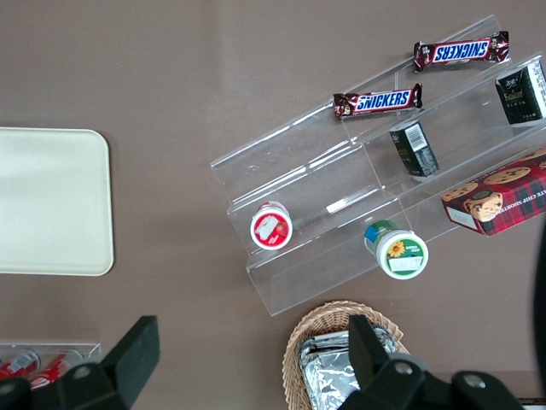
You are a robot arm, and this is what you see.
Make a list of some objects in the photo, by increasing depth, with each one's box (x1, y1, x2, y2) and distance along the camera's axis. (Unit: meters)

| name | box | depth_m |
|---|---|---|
| green sunflower lid jar | [364, 220, 428, 280] | 0.349 |
| white jar with red lid | [250, 201, 293, 250] | 0.405 |
| small black box | [390, 120, 439, 178] | 0.436 |
| Snickers candy bar | [334, 83, 422, 120] | 0.507 |
| silver foil bag | [299, 325, 396, 410] | 0.523 |
| clear plastic organizer | [212, 15, 511, 205] | 0.560 |
| clear plastic organizer | [228, 62, 543, 315] | 0.565 |
| wicker basket | [282, 301, 409, 410] | 0.585 |

